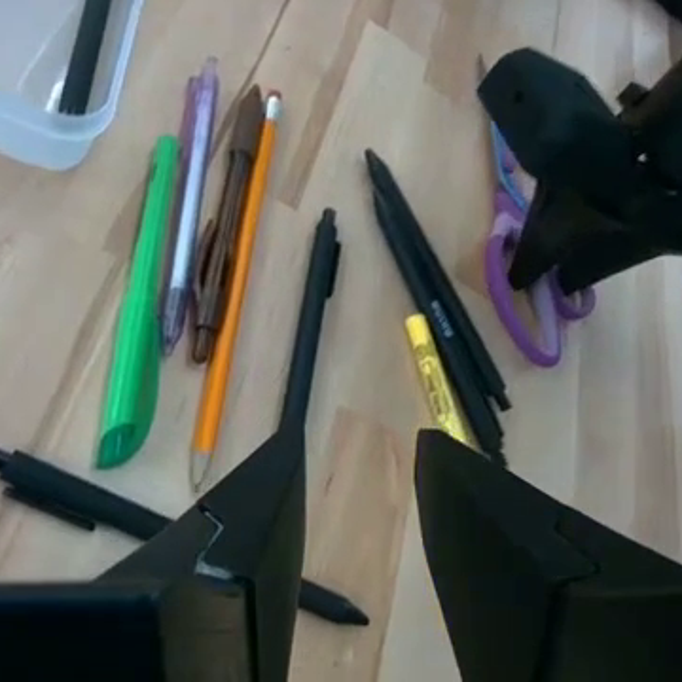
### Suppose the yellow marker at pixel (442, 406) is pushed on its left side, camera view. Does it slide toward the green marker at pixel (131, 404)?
no

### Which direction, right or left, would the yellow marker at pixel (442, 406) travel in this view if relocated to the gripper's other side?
left

